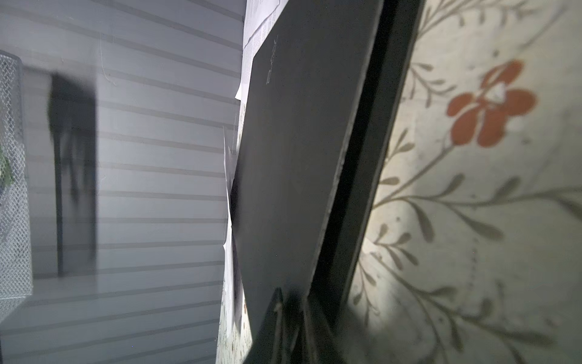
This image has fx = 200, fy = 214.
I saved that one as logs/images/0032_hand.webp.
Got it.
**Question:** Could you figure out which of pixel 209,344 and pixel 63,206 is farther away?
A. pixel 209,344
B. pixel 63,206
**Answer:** A. pixel 209,344

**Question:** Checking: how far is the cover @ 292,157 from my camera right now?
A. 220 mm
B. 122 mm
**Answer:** B. 122 mm

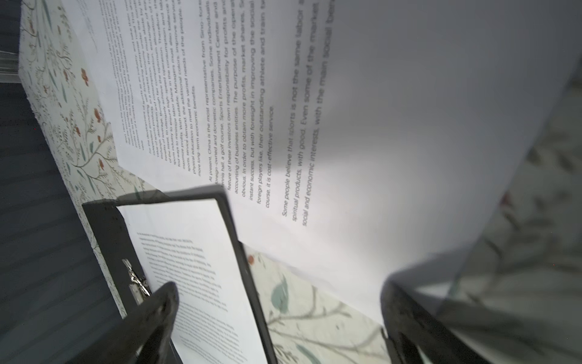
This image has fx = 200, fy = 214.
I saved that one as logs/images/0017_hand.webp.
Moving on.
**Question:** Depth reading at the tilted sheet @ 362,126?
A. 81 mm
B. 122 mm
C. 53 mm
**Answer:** A. 81 mm

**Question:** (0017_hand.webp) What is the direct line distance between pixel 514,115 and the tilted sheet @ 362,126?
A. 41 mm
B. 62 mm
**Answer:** A. 41 mm

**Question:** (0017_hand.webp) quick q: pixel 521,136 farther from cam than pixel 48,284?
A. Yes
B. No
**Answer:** B. No

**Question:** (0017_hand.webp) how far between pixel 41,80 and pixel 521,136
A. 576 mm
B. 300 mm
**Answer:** A. 576 mm

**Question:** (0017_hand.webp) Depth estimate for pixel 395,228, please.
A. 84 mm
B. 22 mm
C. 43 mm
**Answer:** A. 84 mm

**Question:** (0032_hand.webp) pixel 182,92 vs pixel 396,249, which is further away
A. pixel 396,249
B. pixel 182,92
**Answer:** B. pixel 182,92

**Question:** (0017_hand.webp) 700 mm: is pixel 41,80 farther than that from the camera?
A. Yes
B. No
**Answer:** B. No

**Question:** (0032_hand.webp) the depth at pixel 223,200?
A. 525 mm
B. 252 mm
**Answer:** A. 525 mm

